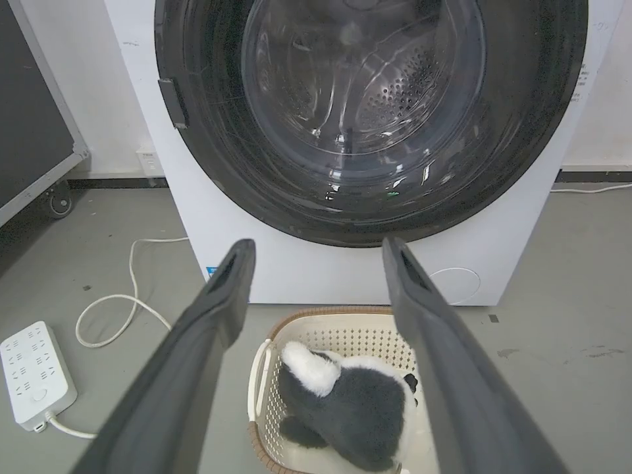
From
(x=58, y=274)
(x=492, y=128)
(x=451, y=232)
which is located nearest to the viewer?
(x=492, y=128)

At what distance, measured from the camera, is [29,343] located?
2.231ft

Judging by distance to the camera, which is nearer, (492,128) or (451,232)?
(492,128)

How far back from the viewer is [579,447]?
1.559 feet

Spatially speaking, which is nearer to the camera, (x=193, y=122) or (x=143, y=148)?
(x=193, y=122)

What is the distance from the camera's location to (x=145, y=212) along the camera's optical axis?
1082 mm

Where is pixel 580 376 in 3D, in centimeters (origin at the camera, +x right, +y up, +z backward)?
(48.4, -25.6, -56.0)

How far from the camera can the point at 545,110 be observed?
1.179 ft

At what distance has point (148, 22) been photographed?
37.6cm

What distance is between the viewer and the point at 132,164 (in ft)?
3.789

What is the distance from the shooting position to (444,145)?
1.442 ft

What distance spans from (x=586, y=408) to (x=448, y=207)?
0.434 metres

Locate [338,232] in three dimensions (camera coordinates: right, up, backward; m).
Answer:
(0.035, 0.007, -0.506)

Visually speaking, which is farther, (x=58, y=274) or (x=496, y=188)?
(x=58, y=274)

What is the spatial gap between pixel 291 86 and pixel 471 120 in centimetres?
24.8

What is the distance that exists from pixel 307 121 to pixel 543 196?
1.254 ft

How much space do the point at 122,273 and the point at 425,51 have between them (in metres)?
0.865

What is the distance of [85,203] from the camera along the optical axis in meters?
1.160

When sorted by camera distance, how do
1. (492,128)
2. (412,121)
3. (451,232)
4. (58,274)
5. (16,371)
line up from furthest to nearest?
1. (58,274)
2. (16,371)
3. (451,232)
4. (412,121)
5. (492,128)

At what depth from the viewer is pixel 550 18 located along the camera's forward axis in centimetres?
30.8

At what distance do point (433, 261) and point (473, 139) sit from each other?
0.815 ft

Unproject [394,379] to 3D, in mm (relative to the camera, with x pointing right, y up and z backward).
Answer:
(112, -205, -462)

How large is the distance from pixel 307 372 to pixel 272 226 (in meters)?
0.224
